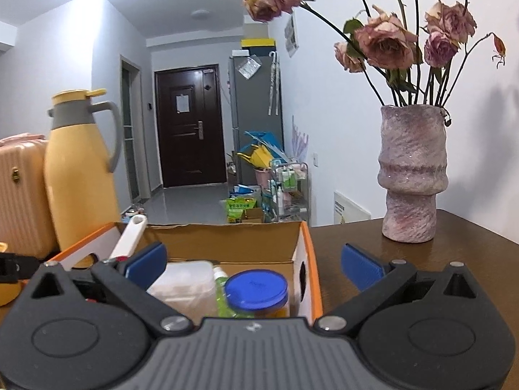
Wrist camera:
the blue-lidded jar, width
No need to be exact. 0.07 m
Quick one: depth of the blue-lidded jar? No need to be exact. 0.27 m
